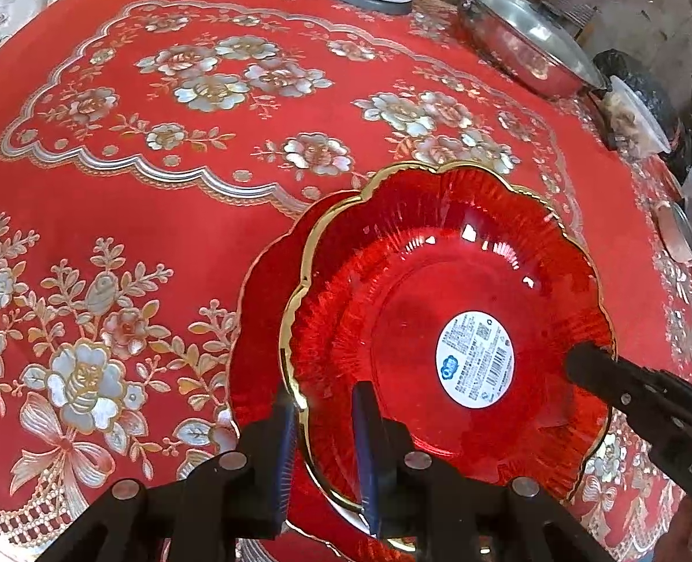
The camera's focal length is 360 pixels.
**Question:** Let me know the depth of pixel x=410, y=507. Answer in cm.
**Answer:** 6.6 cm

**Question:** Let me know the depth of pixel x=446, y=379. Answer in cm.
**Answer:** 14.5 cm

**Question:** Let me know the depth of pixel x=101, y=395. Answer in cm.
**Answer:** 15.2 cm

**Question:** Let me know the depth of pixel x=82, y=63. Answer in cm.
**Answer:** 22.7 cm

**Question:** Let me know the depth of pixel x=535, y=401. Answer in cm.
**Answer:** 14.8 cm

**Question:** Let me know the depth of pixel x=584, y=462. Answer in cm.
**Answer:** 12.2 cm

